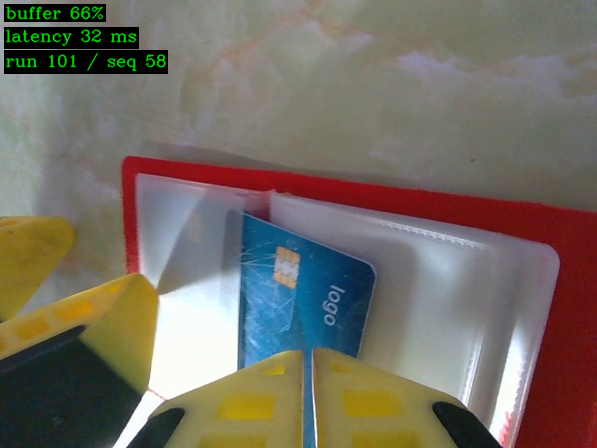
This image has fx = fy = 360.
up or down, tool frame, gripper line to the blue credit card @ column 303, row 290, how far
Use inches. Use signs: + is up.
0.4
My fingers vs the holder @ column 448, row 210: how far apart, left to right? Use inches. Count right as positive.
1.3
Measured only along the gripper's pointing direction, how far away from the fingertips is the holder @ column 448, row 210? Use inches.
0.4
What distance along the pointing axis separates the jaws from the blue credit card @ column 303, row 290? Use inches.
0.8
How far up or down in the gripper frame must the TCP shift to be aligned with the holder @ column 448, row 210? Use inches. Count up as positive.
1.6
